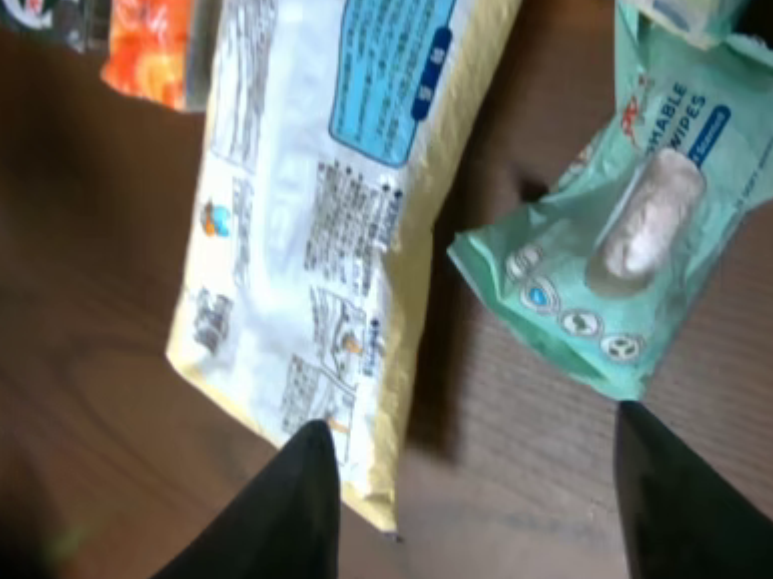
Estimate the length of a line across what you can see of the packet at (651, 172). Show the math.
Physical size ≈ 11.1 cm
Edge pixels: (520, 339), (756, 40)
Apparent size = √((756 - 520)² + (339 - 40)²) = 381 px
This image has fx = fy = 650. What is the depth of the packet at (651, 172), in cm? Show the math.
Depth = focal length × physical size / apparent size = 650 × 11.1 / 381 = 18.9 cm
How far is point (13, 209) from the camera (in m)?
0.34
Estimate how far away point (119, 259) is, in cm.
31.5
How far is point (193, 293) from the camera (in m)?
0.26
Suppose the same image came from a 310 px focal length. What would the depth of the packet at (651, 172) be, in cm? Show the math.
Depth = focal length × physical size / apparent size = 310 × 11.1 / 381 = 9.0 cm
